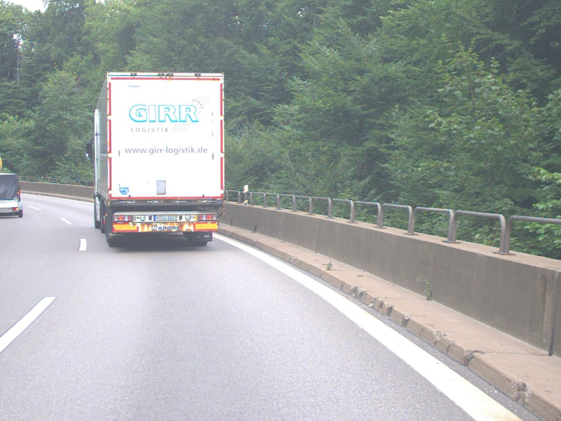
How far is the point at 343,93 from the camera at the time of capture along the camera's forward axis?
5850 cm

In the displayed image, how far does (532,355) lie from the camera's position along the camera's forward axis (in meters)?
10.6

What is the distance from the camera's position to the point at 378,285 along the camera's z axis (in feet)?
56.5

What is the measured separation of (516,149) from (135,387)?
21509mm

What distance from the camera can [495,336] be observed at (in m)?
11.8

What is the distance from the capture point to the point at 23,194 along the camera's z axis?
52.6 metres

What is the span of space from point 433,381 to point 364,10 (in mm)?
59621

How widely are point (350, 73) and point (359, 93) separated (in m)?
1.04

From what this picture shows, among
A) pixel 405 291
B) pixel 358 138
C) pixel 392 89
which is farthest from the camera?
pixel 392 89

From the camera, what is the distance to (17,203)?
172 feet

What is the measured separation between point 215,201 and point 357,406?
18.6 m

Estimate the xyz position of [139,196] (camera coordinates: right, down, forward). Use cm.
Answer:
(-299, -30, 2685)

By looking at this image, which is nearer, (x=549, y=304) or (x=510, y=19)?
(x=549, y=304)

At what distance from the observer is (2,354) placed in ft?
37.1

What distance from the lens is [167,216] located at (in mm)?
27076

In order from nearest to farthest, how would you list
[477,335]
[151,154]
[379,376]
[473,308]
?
1. [379,376]
2. [477,335]
3. [473,308]
4. [151,154]

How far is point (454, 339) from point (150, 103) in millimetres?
16192

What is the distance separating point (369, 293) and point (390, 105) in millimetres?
43742

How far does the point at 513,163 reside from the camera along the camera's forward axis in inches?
1369

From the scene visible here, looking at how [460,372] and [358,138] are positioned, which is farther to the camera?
[358,138]

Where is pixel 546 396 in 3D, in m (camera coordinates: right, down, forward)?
(1.78, 1.23, 8.51)

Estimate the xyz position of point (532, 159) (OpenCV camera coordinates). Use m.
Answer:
(6.46, -1.31, 32.60)
